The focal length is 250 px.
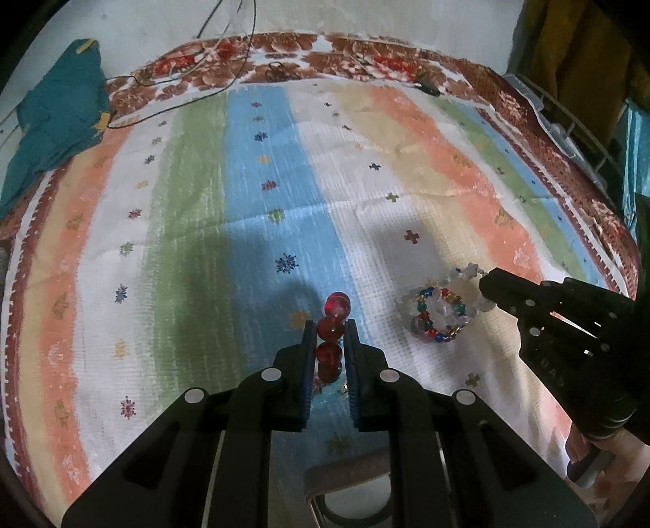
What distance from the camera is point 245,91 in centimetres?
42.4

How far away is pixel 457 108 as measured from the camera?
54.2 cm

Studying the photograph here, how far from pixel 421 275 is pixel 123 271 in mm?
334

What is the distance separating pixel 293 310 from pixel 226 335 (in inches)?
2.61

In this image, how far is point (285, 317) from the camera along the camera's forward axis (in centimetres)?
22.3

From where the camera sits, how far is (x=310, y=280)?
24.2 cm

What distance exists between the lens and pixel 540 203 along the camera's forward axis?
0.393 metres

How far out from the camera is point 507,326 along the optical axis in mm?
238

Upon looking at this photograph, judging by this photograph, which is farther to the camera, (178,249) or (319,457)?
(178,249)

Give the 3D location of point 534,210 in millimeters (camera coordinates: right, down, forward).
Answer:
(419, -118, 374)

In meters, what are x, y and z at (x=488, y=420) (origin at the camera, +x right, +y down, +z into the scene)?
(0.044, 0.042, 0.049)

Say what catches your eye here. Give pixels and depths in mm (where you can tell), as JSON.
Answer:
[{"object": "clear bracelet", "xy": [471, 276]}, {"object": "red bead bracelet", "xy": [331, 325]}, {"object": "teal cloth", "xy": [61, 114]}, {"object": "multicolour bead bracelet", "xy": [437, 317]}, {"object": "grey box", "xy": [345, 483]}, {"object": "striped cloth", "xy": [244, 183], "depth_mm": 293}]

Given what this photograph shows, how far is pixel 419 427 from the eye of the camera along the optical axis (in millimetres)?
52

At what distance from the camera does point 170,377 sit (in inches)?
6.82

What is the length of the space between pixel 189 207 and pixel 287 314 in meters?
0.181

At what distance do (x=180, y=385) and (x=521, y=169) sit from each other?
0.761 metres

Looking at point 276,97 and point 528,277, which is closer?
point 528,277

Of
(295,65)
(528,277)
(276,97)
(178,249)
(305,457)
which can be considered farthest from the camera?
(295,65)
